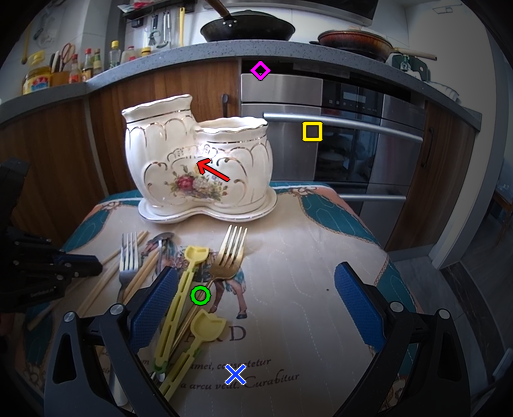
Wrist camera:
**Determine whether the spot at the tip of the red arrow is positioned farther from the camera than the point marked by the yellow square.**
no

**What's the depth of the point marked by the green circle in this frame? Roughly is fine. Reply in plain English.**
It's roughly 15 centimeters from the lens.

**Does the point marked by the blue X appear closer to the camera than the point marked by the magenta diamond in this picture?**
yes

